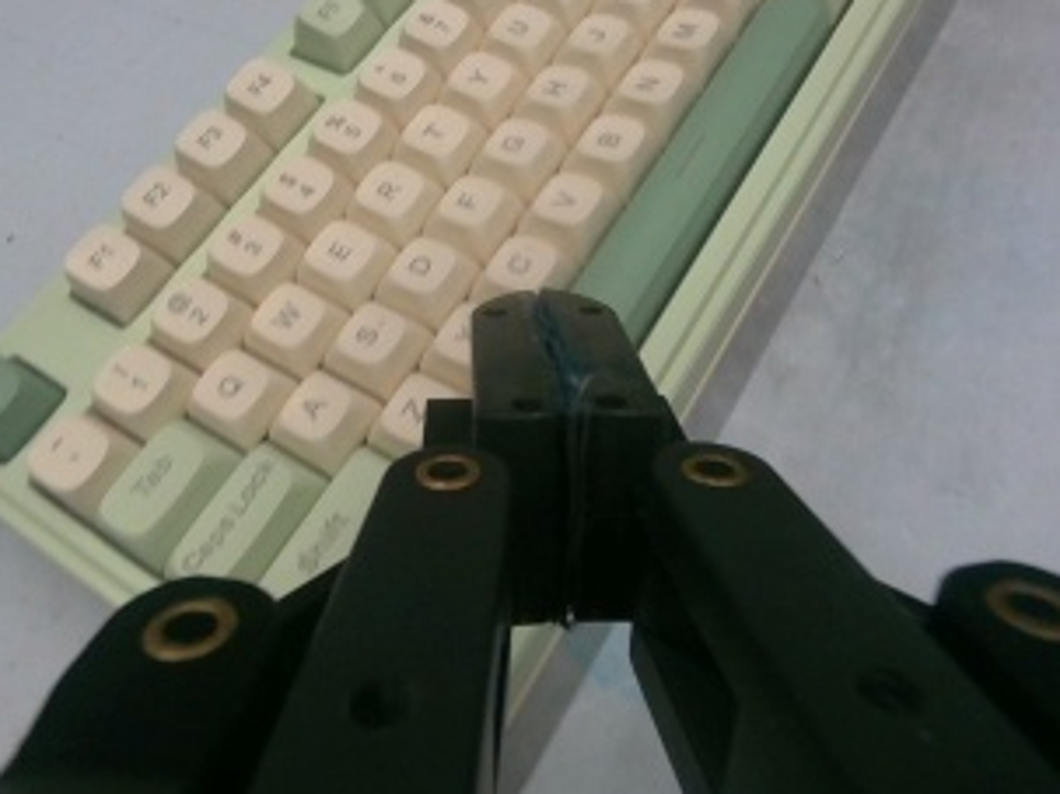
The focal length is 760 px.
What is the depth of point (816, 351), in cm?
16.9
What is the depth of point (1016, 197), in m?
0.177
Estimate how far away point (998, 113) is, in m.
0.189
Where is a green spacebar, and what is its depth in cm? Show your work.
Position in the image: (662, 222)
Endpoints: (675, 136), (740, 177)
Apparent size = sqrt((740 - 675)**2 + (177 - 136)**2) = 77 px
True size ~ 1.7 cm
Distance from the camera = focal length * true size / apparent size = 760 * 1.7 / 77 = 16.8 cm
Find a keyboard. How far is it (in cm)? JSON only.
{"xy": [474, 145], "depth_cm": 17.7}
